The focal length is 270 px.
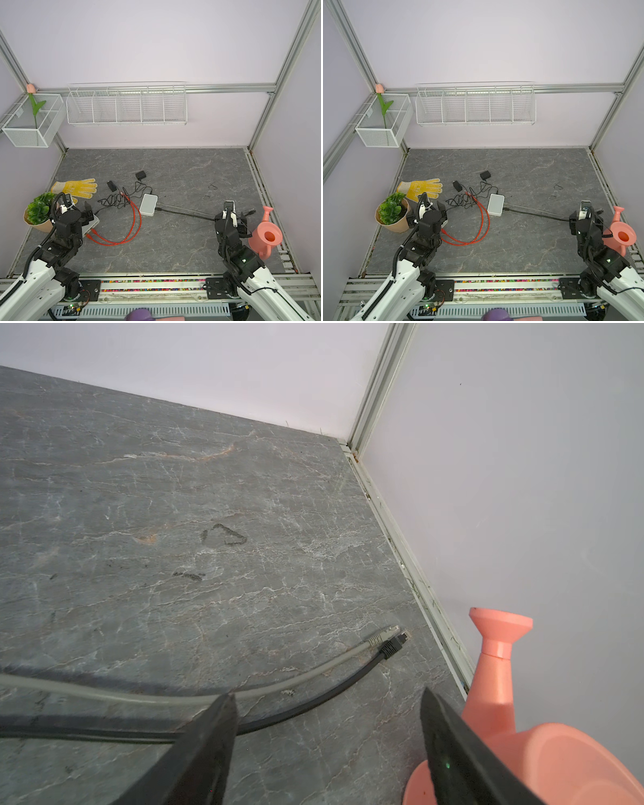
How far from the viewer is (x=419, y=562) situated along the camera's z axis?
1.420ft

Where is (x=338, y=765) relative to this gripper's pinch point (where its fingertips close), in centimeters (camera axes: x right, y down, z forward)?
(1.2, 10.0, 12.0)

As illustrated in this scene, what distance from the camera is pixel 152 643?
22.8 centimetres

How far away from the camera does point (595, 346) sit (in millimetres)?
247

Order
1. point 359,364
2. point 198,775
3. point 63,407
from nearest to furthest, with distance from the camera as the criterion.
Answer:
1. point 198,775
2. point 63,407
3. point 359,364

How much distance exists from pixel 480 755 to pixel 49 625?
28.7 cm

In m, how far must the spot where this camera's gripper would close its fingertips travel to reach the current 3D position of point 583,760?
0.155

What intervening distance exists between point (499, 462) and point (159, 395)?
543mm

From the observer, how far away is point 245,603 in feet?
0.903

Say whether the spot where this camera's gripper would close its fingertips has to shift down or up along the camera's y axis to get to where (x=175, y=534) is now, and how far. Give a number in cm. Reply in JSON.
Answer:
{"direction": "up", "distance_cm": 7.8}

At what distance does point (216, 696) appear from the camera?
0.698 ft

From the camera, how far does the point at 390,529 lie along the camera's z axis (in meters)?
0.443

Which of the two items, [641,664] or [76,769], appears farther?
[641,664]

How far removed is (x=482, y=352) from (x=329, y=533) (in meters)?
0.307

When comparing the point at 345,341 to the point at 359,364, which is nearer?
the point at 345,341

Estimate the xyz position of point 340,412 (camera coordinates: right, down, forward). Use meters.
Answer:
(0.041, -0.310, 0.579)

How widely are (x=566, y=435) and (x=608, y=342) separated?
0.077 m

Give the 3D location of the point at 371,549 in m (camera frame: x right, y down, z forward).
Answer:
(0.072, -0.021, 0.388)

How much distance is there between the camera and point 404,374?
1.604ft

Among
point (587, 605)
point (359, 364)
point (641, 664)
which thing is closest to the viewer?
point (641, 664)

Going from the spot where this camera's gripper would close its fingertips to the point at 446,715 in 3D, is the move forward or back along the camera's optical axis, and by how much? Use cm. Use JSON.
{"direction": "back", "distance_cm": 1.9}

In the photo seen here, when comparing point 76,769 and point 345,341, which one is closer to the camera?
point 76,769

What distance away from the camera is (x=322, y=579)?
1.064ft

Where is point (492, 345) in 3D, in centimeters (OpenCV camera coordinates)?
(22.2, -26.6, 33.7)

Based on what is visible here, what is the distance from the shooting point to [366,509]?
17.50 inches

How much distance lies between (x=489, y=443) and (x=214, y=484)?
369mm

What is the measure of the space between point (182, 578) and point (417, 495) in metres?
0.375
